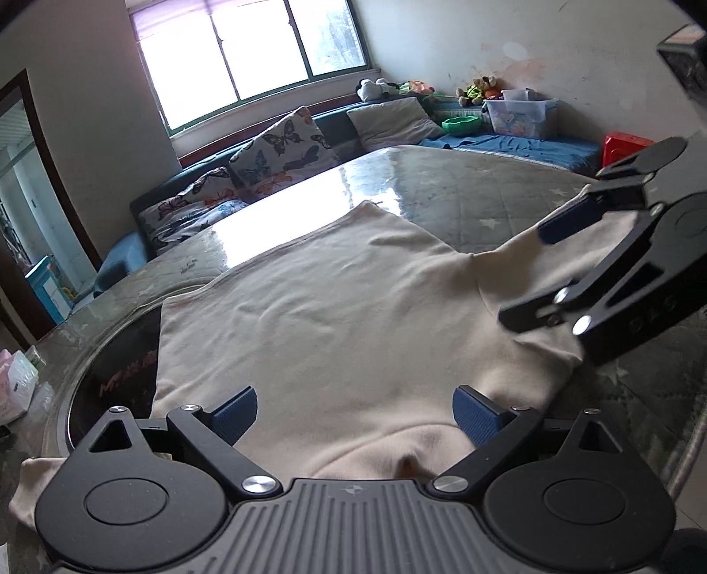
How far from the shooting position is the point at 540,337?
0.169m

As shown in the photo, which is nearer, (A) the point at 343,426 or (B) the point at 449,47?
(A) the point at 343,426

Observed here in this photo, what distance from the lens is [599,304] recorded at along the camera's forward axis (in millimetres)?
98

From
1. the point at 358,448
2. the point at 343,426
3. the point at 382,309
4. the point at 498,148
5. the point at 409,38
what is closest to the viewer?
the point at 358,448

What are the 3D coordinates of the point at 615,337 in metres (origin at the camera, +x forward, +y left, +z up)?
(0.091, -0.095, -0.009)

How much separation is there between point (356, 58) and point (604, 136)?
2338mm

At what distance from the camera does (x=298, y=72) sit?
7.614 feet

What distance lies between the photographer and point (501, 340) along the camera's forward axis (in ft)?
0.576

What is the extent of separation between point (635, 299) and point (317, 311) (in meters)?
0.217

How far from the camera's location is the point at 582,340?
100 mm

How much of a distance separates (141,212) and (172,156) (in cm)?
40.4

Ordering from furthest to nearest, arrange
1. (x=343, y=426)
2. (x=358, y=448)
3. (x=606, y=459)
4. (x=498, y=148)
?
(x=498, y=148) → (x=343, y=426) → (x=358, y=448) → (x=606, y=459)

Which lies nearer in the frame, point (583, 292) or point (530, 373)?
point (583, 292)

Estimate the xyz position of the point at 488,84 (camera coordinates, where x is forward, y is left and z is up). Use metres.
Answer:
(1.691, -0.905, 1.530)

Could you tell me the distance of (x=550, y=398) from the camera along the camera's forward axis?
14.3 centimetres

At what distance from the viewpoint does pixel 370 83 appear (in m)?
1.998

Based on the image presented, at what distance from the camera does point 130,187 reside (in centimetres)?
156.4

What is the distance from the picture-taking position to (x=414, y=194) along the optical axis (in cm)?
41.0

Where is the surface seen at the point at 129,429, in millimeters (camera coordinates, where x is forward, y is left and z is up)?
(73, 63, -33)

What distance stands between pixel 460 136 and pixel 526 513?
2.209m

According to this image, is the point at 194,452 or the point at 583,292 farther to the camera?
the point at 583,292

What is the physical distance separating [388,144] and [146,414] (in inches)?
83.82

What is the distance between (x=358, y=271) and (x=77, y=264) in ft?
13.728
